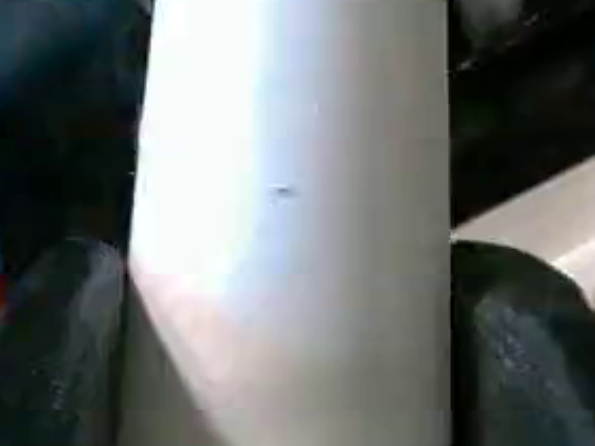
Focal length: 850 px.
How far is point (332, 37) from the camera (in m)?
0.097
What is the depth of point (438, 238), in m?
0.095
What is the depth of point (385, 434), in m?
0.085
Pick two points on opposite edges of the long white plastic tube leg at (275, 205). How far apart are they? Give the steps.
Real size: about 3.6 cm
Edge pixels: (137, 206), (445, 204)
Size in the image = sqrt((445 - 137)^2 + (206 - 204)^2) = 308 px
